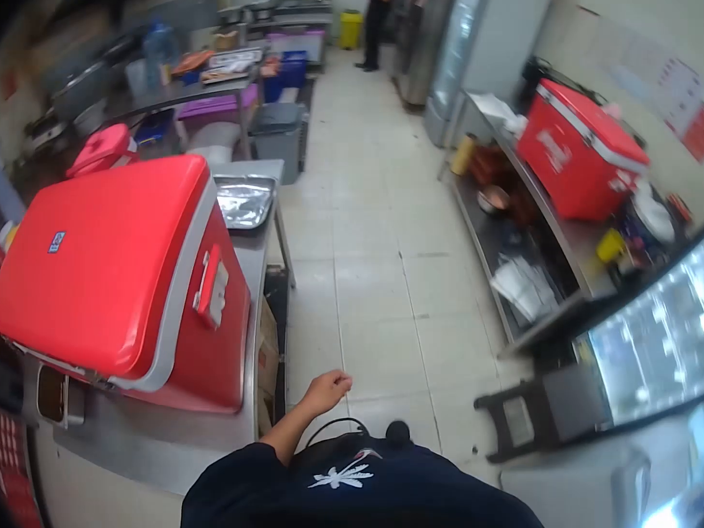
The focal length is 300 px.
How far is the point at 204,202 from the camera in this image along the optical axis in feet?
1.20

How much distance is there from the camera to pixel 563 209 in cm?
91.5

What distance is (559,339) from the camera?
110.1 cm

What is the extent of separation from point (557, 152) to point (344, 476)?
1195 millimetres

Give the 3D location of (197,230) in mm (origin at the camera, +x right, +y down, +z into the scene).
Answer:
(-203, -43, 349)

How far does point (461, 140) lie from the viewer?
182.9 cm

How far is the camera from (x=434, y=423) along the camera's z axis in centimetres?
122.4

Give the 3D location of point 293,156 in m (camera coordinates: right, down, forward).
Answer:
(-0.413, -0.729, 1.917)

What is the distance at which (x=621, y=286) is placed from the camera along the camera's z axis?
0.80 m

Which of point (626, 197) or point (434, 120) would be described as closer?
point (626, 197)

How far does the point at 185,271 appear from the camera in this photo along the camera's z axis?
0.32 metres

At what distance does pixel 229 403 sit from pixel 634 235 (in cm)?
143.0

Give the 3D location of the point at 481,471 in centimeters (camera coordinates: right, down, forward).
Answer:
(59.3, 102.5, 109.2)

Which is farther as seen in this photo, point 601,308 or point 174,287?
point 601,308

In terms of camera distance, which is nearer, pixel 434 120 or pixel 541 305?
pixel 541 305

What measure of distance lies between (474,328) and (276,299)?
40.83 inches

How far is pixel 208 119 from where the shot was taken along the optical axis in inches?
82.04

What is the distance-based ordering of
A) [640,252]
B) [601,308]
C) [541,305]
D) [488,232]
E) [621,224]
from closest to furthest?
[640,252] < [621,224] < [601,308] < [541,305] < [488,232]

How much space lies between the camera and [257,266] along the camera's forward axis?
2.327 feet

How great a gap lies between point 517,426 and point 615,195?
102.7 centimetres

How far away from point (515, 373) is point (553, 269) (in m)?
0.61

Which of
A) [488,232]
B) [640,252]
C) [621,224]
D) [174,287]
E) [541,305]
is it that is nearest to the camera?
[174,287]

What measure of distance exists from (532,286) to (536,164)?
23.78 inches
